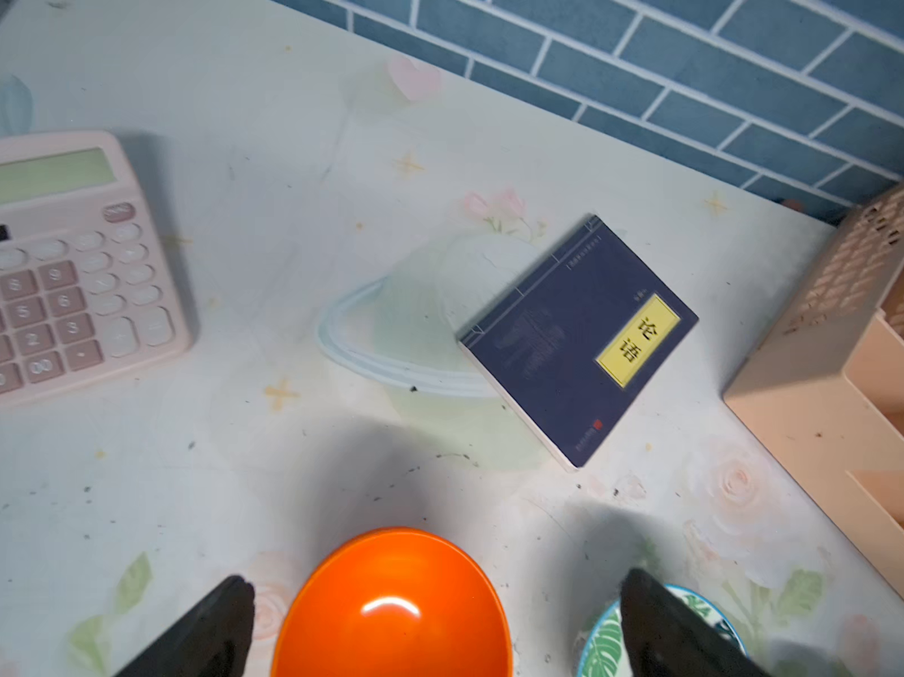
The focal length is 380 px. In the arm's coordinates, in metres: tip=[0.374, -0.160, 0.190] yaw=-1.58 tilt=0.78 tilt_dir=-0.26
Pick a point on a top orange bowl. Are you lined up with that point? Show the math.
Top orange bowl: pixel (391, 610)
Spot straight below the gripper: (377, 507)
Offset right in the image ≈ 0.010 m
Offset up in the image ≈ -0.056 m
Image right, in the arm's axes = (cos(yaw), sin(yaw)) = (cos(-1.58), sin(-1.58)) = (-0.009, -1.000)
Image up, in the arm's axes = (-sin(yaw), cos(yaw)) = (1.000, -0.009)
Move = offset right * image right + offset up * image up = 0.010 * (-0.009, -1.000) + (-0.056) * (1.000, -0.009) = (-0.056, -0.009) m
New position = tip + move = (0.374, -0.160) + (-0.056, -0.009) = (0.318, -0.169) m
Length of the move = sqrt((-0.056)^2 + (-0.009)^2) = 0.057 m
Lined up (within 0.02 m)? 0.057 >= 0.02, so no
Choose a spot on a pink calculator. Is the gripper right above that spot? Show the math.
Pink calculator: pixel (39, 264)
Spot straight below the gripper: (377, 507)
Offset right in the image ≈ -0.215 m
Offset up in the image ≈ 0.140 m
Image right, in the arm's axes = (cos(yaw), sin(yaw)) = (cos(-1.58), sin(-1.58)) = (-0.009, -1.000)
Image up, in the arm's axes = (-sin(yaw), cos(yaw)) = (1.000, -0.009)
Move = offset right * image right + offset up * image up = -0.215 * (-0.009, -1.000) + 0.140 * (1.000, -0.009) = (0.142, 0.214) m
New position = tip + move = (0.374, -0.160) + (0.142, 0.214) = (0.516, 0.054) m
Length of the move = sqrt(0.142^2 + 0.214^2) = 0.257 m
Lined up (within 0.02 m)? 0.257 >= 0.02, so no
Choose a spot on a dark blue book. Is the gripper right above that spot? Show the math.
Dark blue book: pixel (580, 340)
Spot straight below the gripper: (377, 507)
Offset right in the image ≈ 0.160 m
Offset up in the image ≈ 0.117 m
Image right, in the arm's axes = (cos(yaw), sin(yaw)) = (cos(-1.58), sin(-1.58)) = (-0.009, -1.000)
Image up, in the arm's axes = (-sin(yaw), cos(yaw)) = (1.000, -0.009)
Move = offset right * image right + offset up * image up = 0.160 * (-0.009, -1.000) + 0.117 * (1.000, -0.009) = (0.116, -0.161) m
New position = tip + move = (0.374, -0.160) + (0.116, -0.161) = (0.490, -0.321) m
Length of the move = sqrt(0.116^2 + (-0.161)^2) = 0.198 m
Lined up (within 0.02 m)? 0.198 >= 0.02, so no
